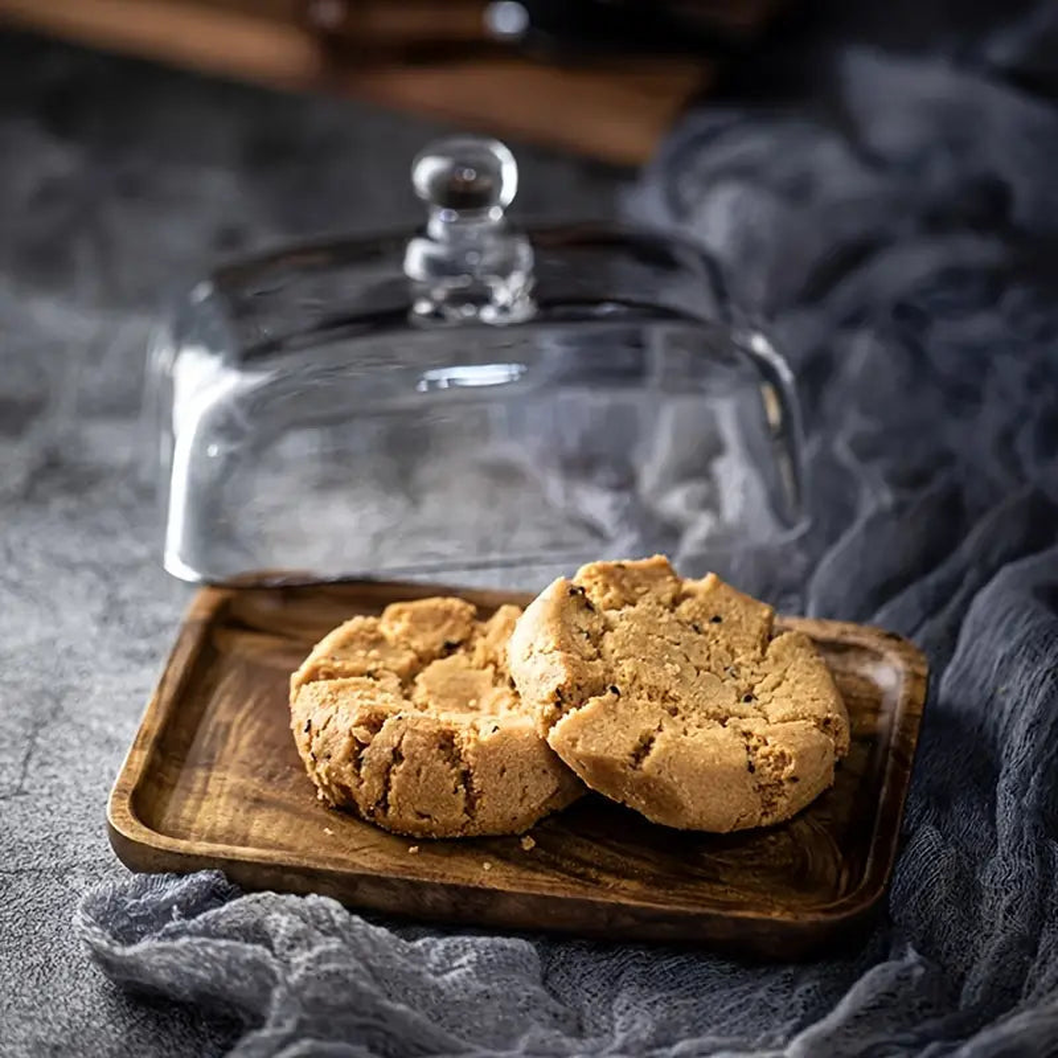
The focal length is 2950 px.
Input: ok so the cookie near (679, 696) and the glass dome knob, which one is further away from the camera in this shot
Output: The glass dome knob.
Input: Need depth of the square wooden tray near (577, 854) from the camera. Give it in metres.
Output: Approximately 0.683 metres.
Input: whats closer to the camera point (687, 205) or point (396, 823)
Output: Point (396, 823).
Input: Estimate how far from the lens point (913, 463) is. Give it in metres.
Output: Approximately 0.869 metres.
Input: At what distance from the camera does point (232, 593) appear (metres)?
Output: Approximately 0.778 metres.
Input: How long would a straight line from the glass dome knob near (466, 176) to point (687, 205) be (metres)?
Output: Approximately 0.210 metres.
